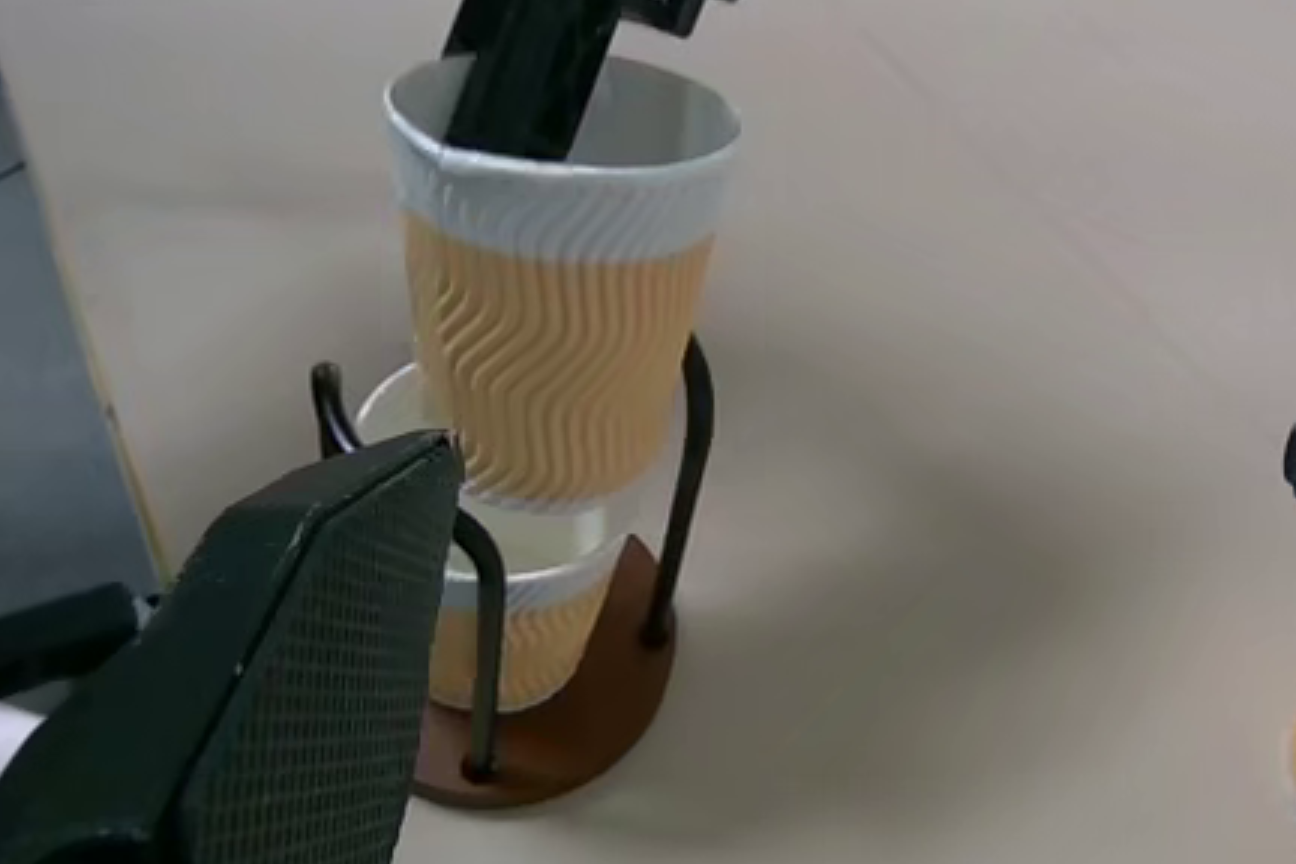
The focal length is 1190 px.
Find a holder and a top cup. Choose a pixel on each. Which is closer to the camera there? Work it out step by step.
Holder: pixel (562, 745), depth ≈ 32.4 cm
Top cup: pixel (556, 274), depth ≈ 22.5 cm
Depths: 22.5 < 32.4
Closer to the camera: top cup
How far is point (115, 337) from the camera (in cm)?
39.5
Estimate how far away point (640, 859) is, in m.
0.314
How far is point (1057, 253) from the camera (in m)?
0.522
